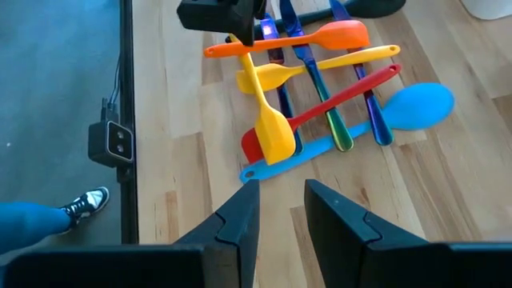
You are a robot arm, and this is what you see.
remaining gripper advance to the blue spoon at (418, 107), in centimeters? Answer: 20.8 centimeters.
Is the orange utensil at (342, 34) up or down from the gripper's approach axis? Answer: Up.
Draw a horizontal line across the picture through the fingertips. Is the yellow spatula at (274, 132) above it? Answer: Yes.
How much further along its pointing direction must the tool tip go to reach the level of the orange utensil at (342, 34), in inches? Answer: 9.9 inches.
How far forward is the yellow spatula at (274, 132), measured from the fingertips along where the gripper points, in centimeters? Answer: 18.1 centimeters.
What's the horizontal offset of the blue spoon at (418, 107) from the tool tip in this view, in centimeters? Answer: Right: 17.8 centimeters.
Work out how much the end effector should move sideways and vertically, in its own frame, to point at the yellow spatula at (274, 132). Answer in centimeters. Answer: Right: 0.5 centimeters and down: 3.5 centimeters.
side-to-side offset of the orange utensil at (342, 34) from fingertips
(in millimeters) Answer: Right: 90 millimeters.
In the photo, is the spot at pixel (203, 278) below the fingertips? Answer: Yes.
